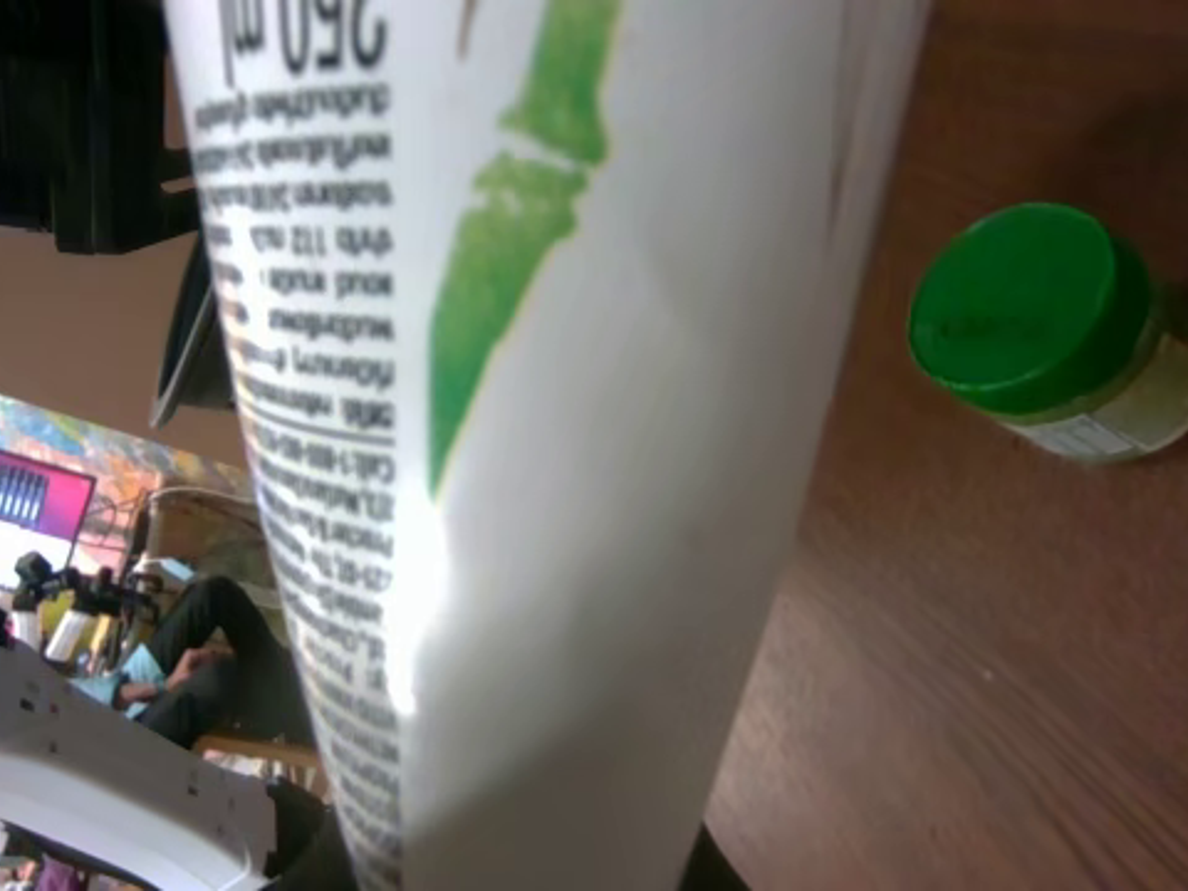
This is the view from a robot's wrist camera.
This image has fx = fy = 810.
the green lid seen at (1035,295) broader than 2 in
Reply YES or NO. YES
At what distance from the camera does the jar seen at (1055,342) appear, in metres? 0.243 m
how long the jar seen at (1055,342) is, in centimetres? 9.9 cm
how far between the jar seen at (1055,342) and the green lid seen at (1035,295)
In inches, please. 0.7 in
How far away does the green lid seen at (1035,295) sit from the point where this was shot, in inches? 9.9 in
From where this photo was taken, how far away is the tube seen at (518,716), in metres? 0.063 m
